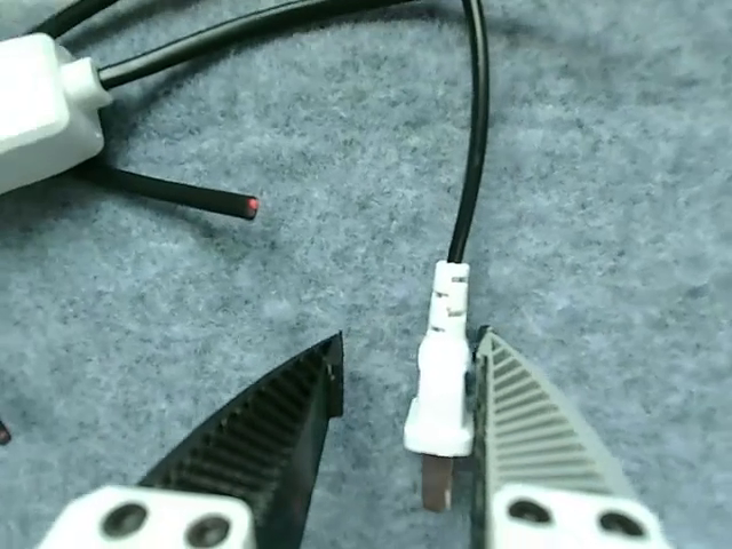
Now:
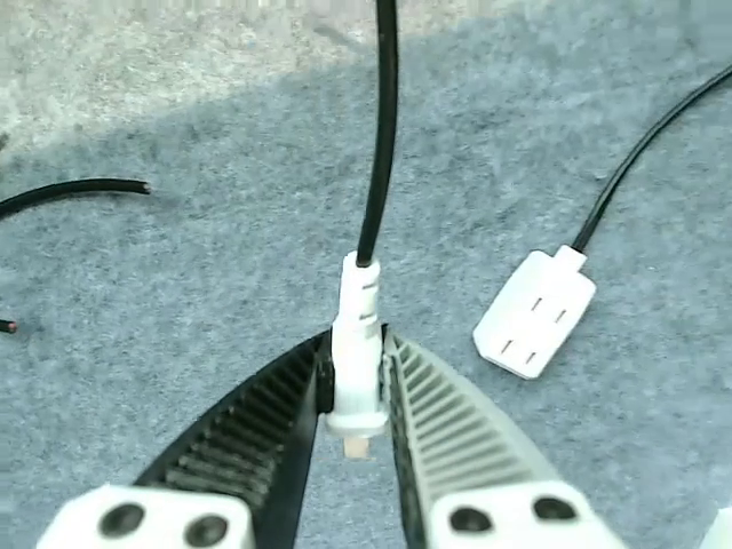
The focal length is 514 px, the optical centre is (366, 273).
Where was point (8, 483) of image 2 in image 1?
hidden
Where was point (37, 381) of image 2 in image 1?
[221, 343]
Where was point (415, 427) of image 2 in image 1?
on the gripper
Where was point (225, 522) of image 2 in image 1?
on the gripper
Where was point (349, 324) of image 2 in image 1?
moved
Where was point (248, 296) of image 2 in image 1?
[706, 285]
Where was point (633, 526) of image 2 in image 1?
out of view
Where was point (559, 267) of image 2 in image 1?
out of view
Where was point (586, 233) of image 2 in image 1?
out of view
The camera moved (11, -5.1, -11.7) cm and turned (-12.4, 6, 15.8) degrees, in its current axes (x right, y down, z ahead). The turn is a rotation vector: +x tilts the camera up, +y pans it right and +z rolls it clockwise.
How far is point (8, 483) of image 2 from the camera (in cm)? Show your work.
Match in image 1: hidden, so can't triangulate
Depth by eye ≈ 27.0 cm
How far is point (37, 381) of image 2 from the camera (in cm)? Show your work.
Match in image 1: (221, 343)
Lens distortion: small
Without the rotation = (221, 343) rotated by (12.4, -6, -15.8) degrees = (174, 278)
Shift in x = 174 - 37 = 137 px
Pixels from centre = 174 - 366 = -192 px
Depth = (focal length * move right - pixels from centre * move ahead) / shift = (514 * 11 - (-192) * (-11.7)) / 137 = (5654 - 2246.4) / 137 = 3407.6 / 137 = 24.9 cm
